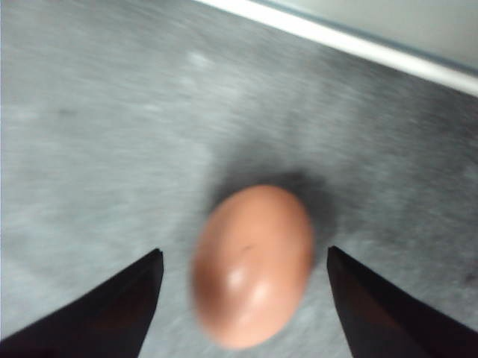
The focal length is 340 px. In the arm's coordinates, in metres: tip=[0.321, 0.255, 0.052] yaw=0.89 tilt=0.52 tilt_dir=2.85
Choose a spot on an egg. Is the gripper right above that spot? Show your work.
Egg: at (251, 266)
Where the gripper would land: (247, 258)
Gap right in the image ≈ 0.003 m
Gap up in the image ≈ -0.001 m
Image right, in the arm's axes = (cos(yaw), sin(yaw)) = (cos(0.89), sin(0.89)) = (0.629, 0.777)
Image up, in the arm's axes = (-sin(yaw), cos(yaw)) = (-0.777, 0.629)
Move = gap right * image right + gap up * image up = 0.003 * (0.629, 0.777) + (-0.001) * (-0.777, 0.629) = (0.003, 0.002) m
Target = tip + move = (0.321, 0.255) + (0.003, 0.002) = (0.324, 0.257) m
Distance to move = sqrt(0.003^2 + 0.002^2) = 0.004 m
Lined up (within 0.02 m)? 0.004 < 0.02, so yes
